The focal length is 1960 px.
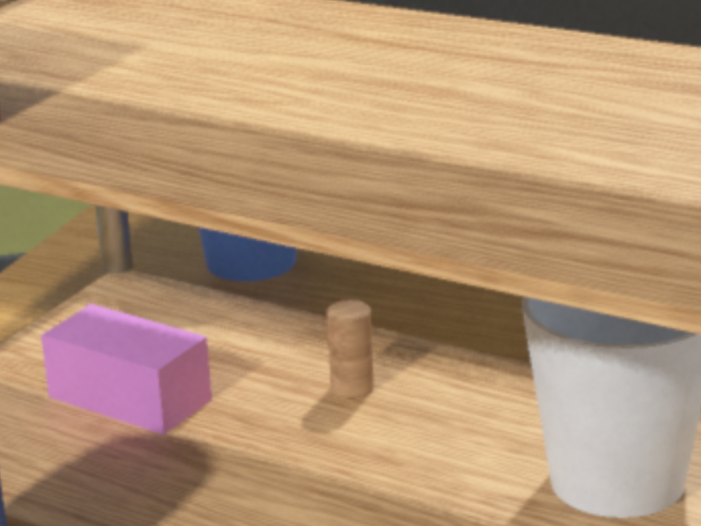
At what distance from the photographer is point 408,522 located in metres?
0.93

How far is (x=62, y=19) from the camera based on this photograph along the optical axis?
1.03 metres

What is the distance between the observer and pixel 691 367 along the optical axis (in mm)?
892

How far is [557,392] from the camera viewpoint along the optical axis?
35.64 inches

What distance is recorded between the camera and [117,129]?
88.5 centimetres

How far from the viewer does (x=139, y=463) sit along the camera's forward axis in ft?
3.24

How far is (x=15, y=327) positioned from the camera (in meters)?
1.15

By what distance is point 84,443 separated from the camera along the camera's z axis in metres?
1.01

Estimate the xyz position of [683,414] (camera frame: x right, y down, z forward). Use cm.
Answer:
(15.0, 6.9, 90.6)

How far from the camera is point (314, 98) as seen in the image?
908 millimetres
